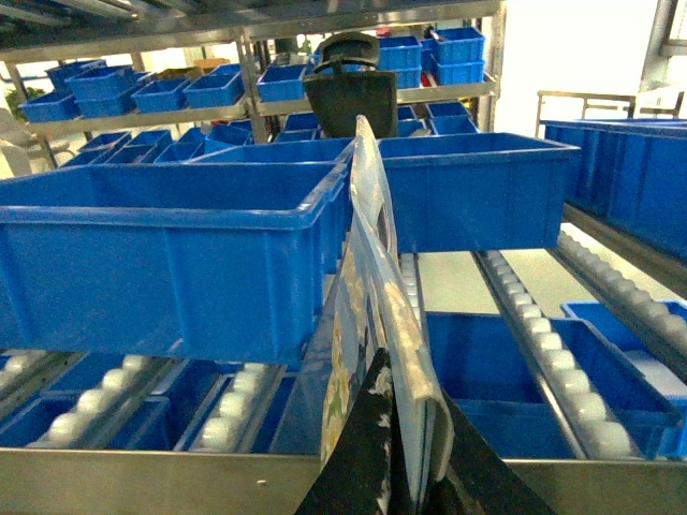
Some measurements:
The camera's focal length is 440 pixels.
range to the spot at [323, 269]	526 millimetres
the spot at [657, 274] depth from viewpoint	662 millimetres
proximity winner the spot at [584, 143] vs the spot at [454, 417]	The spot at [454, 417]
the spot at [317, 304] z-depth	500 millimetres
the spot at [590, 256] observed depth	738 millimetres
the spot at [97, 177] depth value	777 millimetres
